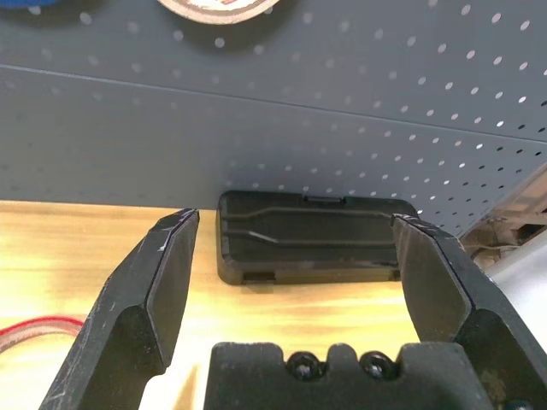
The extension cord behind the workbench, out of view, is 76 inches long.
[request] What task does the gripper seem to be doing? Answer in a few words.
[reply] Reaching for a black case
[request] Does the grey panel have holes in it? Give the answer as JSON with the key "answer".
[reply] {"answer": "yes"}
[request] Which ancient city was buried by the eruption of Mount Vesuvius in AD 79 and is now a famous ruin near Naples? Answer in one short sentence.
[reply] The city was Pompeii.
[request] In terms of depth, which comes first from the camera: the spot at pixel (214, 167) or the spot at pixel (307, 375)?
[reply] the spot at pixel (307, 375)
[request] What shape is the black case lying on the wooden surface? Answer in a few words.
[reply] Roughly rectangular
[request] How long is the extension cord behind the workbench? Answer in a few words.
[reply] 76 inches
